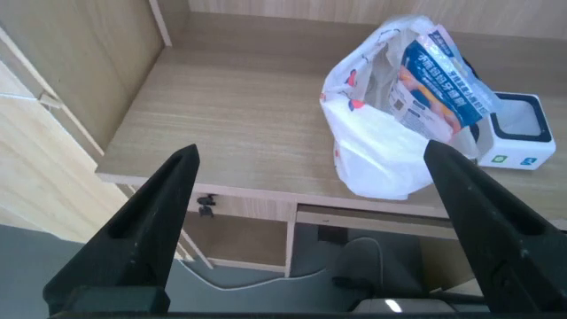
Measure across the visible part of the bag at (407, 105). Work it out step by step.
True size ≈ 21.4 cm
Opposite edges: (334, 162), (464, 63)
Size in the image = sqrt((464 - 334)^2 + (162 - 63)^2) = 163 px
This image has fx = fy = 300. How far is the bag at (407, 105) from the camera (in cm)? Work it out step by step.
Depth = focal length * true size / size in the image = 300 * 21.4 / 163 = 39.4 cm
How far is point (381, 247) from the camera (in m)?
1.112
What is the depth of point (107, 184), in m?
0.576
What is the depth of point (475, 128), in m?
0.484
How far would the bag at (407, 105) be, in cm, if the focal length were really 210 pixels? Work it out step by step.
Depth = focal length * true size / size in the image = 210 * 21.4 / 163 = 27.6 cm
